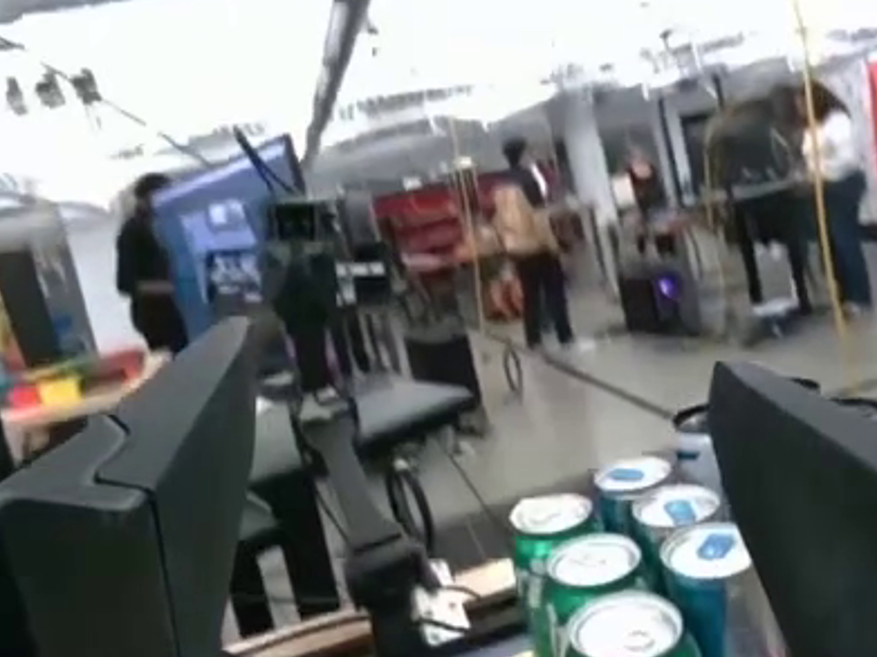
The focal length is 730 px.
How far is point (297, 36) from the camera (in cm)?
423.1
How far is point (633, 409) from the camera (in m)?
3.72
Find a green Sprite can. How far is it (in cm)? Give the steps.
Pixel: (595, 563)
Edge pixels: (548, 608), (633, 541)
Size in pixels = √((633 − 548)² + (608 − 541)²) = 108 px
Real size ≈ 6.0 cm
Depth = focal length × real size ÷ size in pixels = 730 × 6.0 ÷ 108 = 40.6 cm
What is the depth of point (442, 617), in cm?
86.3
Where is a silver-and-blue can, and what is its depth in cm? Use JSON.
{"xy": [716, 588], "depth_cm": 35.1}
